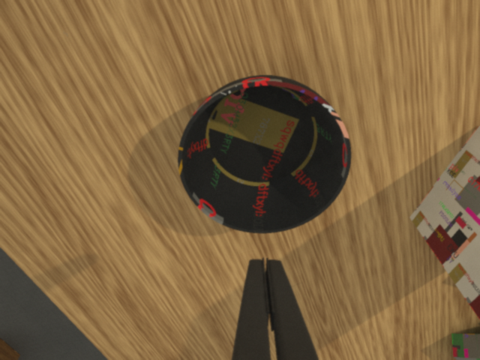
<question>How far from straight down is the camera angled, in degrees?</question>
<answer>31</answer>
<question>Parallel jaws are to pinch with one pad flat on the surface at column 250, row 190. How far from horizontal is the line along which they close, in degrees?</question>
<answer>27</answer>
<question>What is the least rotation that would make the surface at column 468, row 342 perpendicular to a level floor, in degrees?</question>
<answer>0</answer>
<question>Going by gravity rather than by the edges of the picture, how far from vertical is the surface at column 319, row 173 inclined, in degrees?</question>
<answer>18</answer>
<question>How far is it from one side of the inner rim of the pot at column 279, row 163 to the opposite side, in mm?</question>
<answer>106</answer>
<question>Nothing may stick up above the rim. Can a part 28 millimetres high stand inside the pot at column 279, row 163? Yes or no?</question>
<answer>yes</answer>
